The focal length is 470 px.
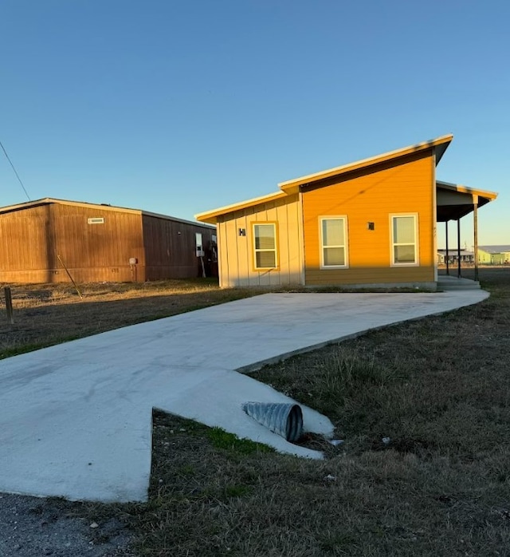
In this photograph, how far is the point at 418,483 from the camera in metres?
2.74

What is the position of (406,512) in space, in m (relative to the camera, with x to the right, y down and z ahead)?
(0.76, 1.18, 2.39)

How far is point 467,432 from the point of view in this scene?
3639mm

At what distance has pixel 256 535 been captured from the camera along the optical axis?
2.16m

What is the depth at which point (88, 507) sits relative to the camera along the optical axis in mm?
2418

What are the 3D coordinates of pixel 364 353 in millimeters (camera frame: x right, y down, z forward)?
(1303, 886, 5637)

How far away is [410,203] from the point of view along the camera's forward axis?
12.8 metres

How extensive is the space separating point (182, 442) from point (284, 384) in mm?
1621

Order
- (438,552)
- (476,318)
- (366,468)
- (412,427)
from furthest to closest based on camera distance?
(476,318), (412,427), (366,468), (438,552)

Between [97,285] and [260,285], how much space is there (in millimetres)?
8456

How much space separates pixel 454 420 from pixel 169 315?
6080mm

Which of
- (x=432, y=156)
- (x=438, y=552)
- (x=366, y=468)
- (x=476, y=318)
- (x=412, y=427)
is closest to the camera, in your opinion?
(x=438, y=552)

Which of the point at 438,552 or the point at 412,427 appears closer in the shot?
the point at 438,552

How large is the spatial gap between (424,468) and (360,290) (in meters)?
10.0

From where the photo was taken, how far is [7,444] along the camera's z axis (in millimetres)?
3201

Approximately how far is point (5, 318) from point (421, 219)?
1040 cm

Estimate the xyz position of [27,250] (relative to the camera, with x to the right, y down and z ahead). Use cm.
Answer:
(-1026, -128, 2138)

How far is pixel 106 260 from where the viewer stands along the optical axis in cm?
2114

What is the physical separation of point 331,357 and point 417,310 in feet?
12.1

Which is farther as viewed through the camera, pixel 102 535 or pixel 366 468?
pixel 366 468

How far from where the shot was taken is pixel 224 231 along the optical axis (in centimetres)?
1418

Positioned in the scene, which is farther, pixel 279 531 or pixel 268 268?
pixel 268 268

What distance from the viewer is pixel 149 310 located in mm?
9867
